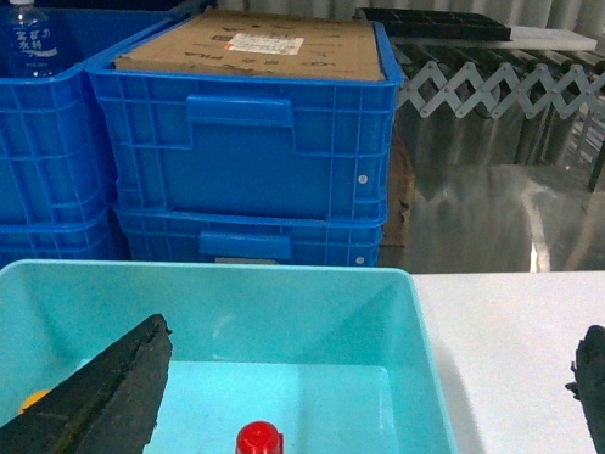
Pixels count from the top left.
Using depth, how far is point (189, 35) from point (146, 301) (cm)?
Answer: 42.4
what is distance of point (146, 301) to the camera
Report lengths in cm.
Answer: 40.0
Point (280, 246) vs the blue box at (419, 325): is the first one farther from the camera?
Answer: Yes
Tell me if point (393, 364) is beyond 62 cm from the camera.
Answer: No
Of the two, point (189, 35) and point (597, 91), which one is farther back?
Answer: point (597, 91)
